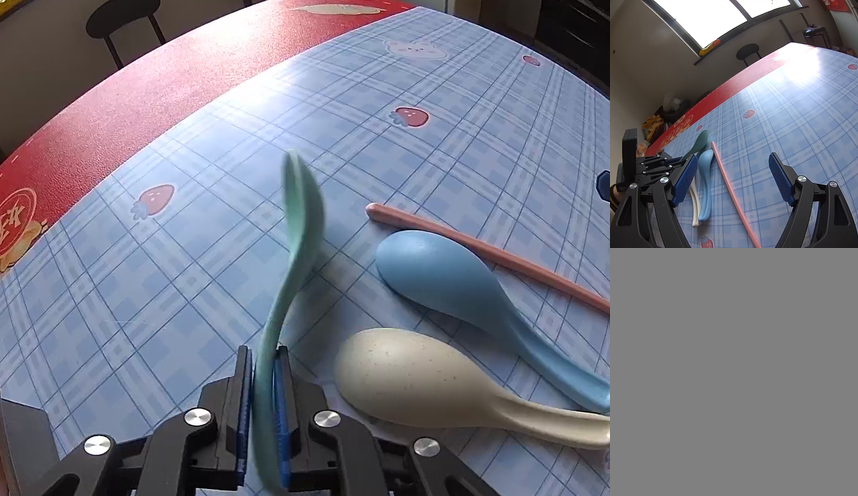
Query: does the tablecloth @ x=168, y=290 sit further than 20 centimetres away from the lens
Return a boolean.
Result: False
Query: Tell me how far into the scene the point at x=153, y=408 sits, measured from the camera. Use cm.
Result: 11.7 centimetres.
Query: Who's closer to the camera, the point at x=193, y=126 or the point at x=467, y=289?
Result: The point at x=467, y=289.
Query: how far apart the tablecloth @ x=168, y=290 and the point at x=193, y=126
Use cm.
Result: 13.3 centimetres.
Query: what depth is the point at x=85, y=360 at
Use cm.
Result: 12.8 centimetres.
